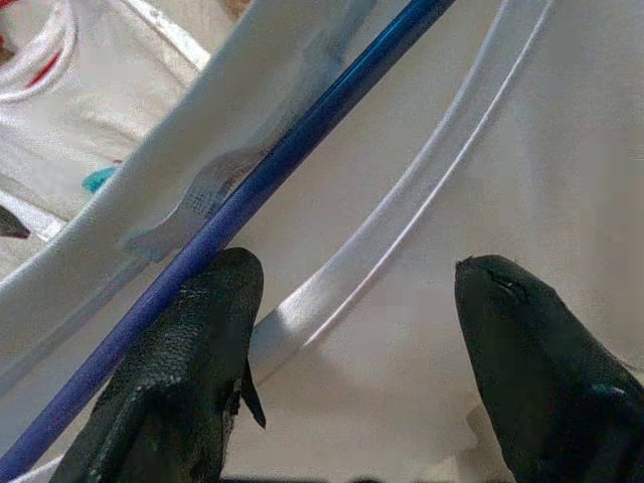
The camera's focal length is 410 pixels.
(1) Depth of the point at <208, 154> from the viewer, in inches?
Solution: 3.6
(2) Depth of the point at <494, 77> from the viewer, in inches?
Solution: 4.8
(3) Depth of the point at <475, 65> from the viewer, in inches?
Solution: 4.7
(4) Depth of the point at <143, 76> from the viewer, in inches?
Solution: 20.2
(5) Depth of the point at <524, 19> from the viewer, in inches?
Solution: 4.7
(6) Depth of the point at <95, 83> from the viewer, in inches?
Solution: 19.8
